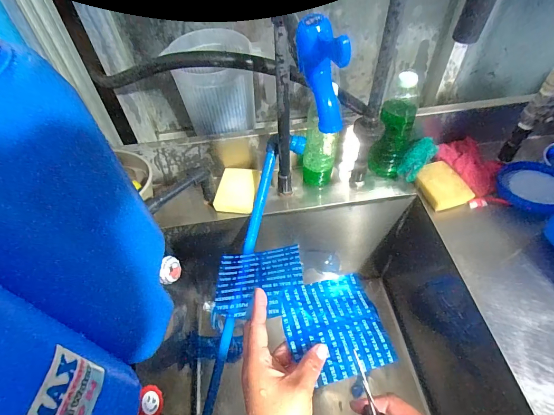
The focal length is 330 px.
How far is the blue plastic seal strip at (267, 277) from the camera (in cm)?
38.2
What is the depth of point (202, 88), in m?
0.562
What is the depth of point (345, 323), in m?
0.333
